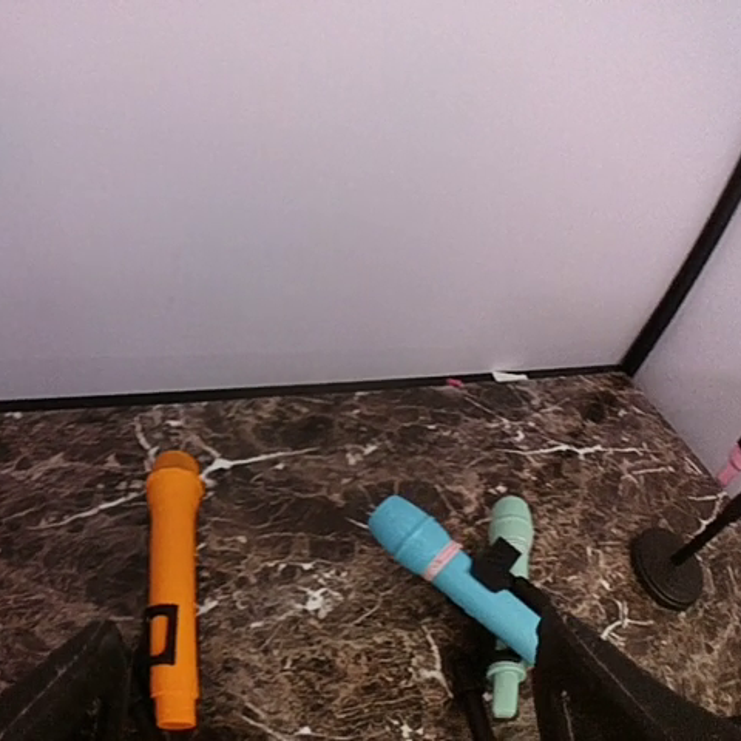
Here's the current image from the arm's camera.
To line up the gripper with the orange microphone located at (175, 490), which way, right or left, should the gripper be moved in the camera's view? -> left
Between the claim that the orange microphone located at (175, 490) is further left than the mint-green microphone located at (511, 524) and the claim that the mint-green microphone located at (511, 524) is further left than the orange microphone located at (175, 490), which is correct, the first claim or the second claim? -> the first claim
